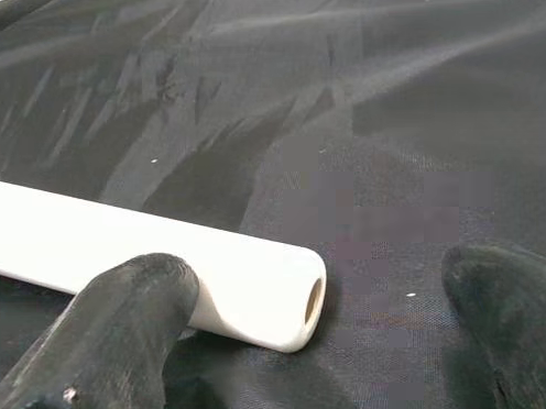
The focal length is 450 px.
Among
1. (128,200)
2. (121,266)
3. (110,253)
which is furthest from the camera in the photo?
(128,200)

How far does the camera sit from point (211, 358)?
105mm

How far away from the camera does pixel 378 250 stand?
0.414ft

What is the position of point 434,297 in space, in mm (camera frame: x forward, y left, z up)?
(113, -41, -24)

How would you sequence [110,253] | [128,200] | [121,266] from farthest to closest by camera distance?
[128,200] → [110,253] → [121,266]

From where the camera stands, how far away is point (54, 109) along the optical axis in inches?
8.24

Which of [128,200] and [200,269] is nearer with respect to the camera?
[200,269]

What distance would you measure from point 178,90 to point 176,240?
113mm

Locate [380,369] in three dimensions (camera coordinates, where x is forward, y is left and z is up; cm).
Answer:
(10.2, -2.5, -3.9)

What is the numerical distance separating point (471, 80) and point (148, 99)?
0.139 m

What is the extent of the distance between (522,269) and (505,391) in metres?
0.023

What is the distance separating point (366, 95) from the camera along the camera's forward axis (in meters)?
0.181

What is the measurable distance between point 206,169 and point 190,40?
108 mm

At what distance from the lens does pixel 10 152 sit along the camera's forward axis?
0.630 feet

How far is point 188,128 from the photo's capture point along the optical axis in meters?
0.185

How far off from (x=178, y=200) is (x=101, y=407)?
0.327 feet

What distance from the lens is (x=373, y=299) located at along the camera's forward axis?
0.116 meters

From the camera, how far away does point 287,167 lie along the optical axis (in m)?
0.158

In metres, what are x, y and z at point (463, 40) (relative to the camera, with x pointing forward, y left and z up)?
(0.195, -0.084, 0.072)

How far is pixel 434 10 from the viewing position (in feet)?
0.692

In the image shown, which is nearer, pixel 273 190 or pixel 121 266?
pixel 121 266

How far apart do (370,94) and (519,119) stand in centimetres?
5.6

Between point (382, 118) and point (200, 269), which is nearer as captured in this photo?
point (200, 269)
